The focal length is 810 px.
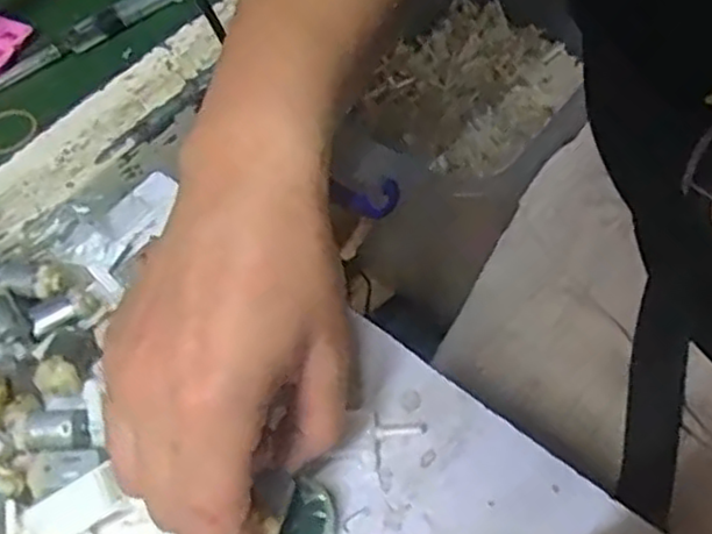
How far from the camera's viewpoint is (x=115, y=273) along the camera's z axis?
38.7 centimetres

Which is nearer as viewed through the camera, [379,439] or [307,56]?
[307,56]

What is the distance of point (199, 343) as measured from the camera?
25.0 cm

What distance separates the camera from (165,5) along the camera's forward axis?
48.8cm

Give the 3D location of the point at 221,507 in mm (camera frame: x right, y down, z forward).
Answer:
(-40, 72, 249)

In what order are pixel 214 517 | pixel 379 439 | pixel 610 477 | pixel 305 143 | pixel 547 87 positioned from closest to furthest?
pixel 214 517 < pixel 305 143 < pixel 379 439 < pixel 610 477 < pixel 547 87

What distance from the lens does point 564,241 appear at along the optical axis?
0.431m

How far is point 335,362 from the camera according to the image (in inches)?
11.06

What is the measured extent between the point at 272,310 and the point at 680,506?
0.709 feet

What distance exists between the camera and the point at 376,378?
345mm

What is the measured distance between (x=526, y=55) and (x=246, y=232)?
91.3cm

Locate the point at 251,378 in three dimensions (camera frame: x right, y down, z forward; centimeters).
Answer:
(-3.1, 3.4, 25.1)

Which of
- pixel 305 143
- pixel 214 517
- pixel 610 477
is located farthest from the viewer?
pixel 610 477

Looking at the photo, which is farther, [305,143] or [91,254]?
[91,254]

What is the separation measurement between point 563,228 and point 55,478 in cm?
27.6

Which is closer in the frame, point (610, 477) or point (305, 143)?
point (305, 143)

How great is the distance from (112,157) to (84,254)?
5.5 centimetres

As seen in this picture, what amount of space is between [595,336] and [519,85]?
0.734 meters

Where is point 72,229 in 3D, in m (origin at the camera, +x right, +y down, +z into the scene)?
(-0.137, -0.019, 0.399)

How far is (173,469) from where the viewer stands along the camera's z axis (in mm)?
253

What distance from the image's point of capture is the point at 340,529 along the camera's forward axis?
12.50 inches

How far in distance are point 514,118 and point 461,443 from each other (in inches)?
29.43

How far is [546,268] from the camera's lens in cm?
43.5
